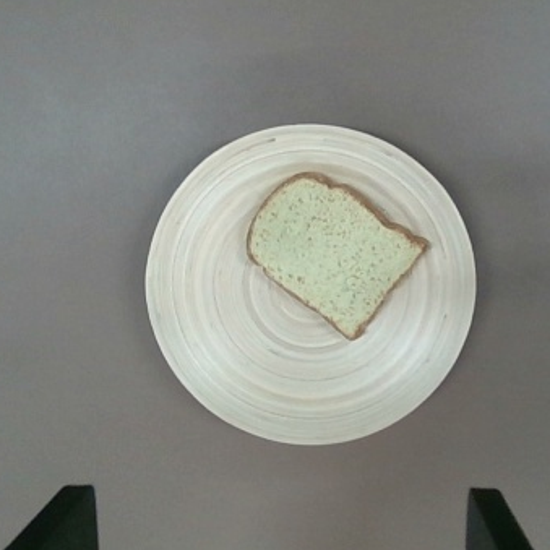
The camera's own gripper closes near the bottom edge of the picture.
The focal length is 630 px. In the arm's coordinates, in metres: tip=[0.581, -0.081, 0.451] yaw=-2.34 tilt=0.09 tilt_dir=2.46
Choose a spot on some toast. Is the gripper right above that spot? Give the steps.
Toast: pixel (335, 252)
Spot straight below the gripper: (306, 274)
Offset right in the picture ≈ 0.026 m
Offset up in the picture ≈ 0.020 m
Picture right, in the arm's axes = (cos(yaw), sin(yaw)) = (cos(-2.34), sin(-2.34)) = (-0.696, -0.718)
Picture up, in the arm's axes = (-sin(yaw), cos(yaw)) = (0.718, -0.696)
Move = offset right × picture right + offset up × picture up = 0.026 × (-0.696, -0.718) + 0.020 × (0.718, -0.696) = (-0.004, -0.033) m
Target = tip + move = (0.581, -0.081) + (-0.004, -0.033) = (0.577, -0.114) m
Length of the move = √((-0.004)² + (-0.033)²) = 0.033 m
Lined up (within 0.02 m)? 0.033 ≥ 0.02, so no
